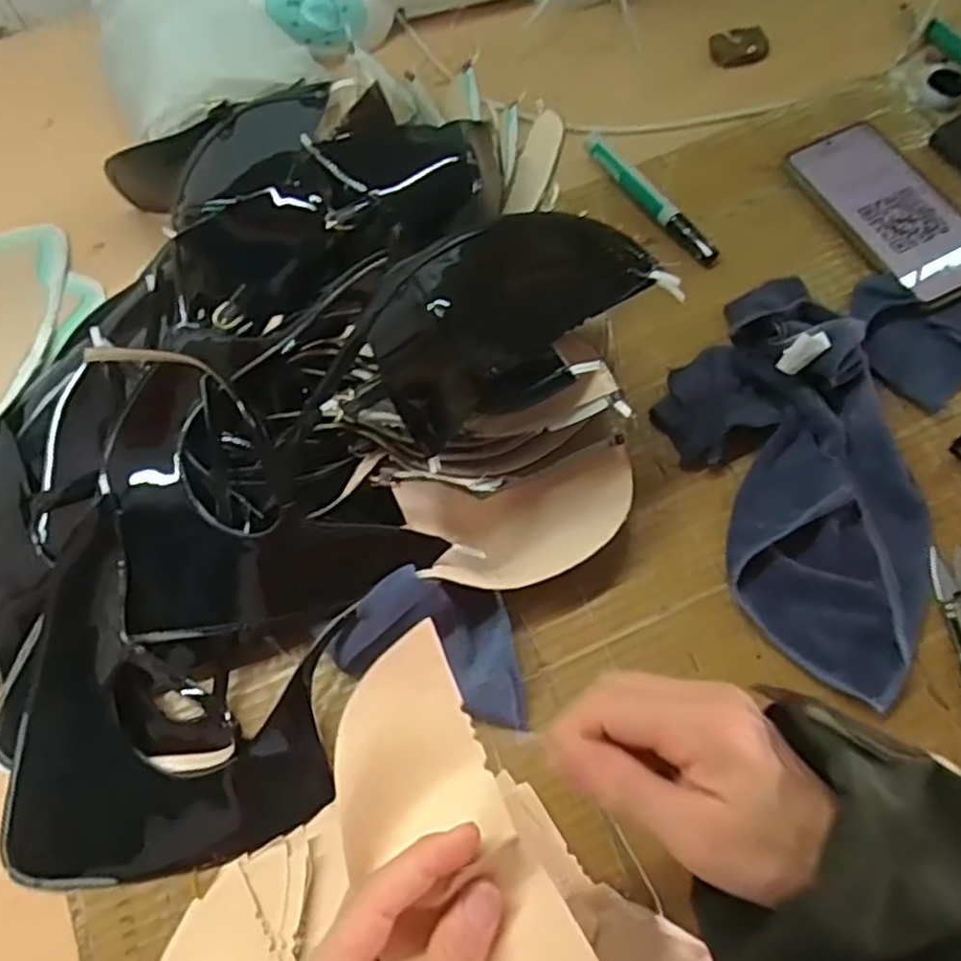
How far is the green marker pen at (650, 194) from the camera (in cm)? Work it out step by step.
Edge pixels: (585, 139), (716, 261)
True span parallel to the image plane ≈ 13.5 cm
Span in the image = √((716 − 585)² + (261 − 139)²) = 179 px
Focal length ≈ 740 px
Distance from the camera = focal length × true span / span in the image = 740 × 13.5 / 179 = 55.8 cm
